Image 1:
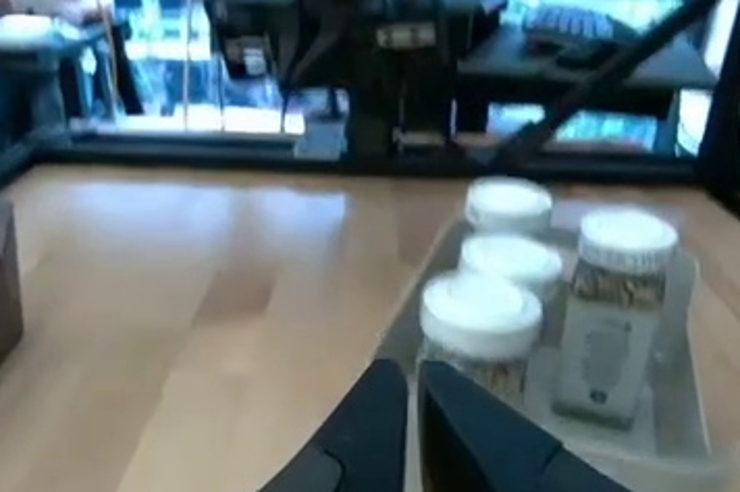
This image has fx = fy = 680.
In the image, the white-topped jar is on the right.
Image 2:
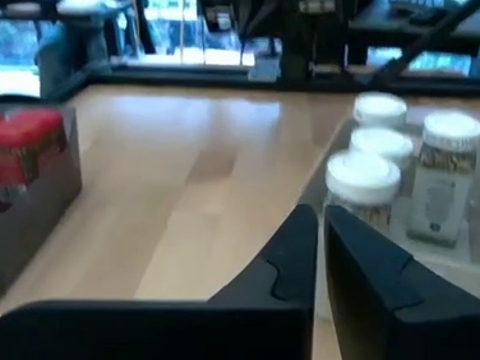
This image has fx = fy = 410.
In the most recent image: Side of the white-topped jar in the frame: right.
